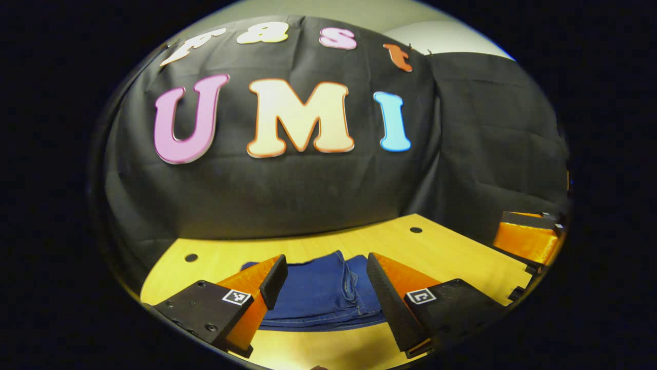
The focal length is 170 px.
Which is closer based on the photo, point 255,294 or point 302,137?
point 255,294

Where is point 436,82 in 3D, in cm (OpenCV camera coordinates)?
(61.8, -68.6, 59.2)

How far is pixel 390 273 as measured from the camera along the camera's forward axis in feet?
0.317

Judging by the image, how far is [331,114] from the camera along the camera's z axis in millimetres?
481

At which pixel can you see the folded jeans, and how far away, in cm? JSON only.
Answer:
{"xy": [321, 295], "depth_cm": 28.2}

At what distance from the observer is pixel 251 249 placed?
46.8cm

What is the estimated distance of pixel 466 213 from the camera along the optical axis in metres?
0.585

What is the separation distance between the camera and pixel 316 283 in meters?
0.324

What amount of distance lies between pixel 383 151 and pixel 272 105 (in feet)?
1.383

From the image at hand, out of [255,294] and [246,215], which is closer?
[255,294]

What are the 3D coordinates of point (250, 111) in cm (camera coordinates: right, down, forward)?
(-22.5, -25.2, 38.6)

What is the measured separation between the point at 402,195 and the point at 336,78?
58.8cm

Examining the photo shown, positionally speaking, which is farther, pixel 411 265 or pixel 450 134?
pixel 450 134

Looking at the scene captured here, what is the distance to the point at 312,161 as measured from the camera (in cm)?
49.4

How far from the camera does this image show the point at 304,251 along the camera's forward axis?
0.474 meters

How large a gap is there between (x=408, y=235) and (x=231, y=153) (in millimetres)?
651

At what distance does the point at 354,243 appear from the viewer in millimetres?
506

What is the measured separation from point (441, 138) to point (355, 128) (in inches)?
20.77
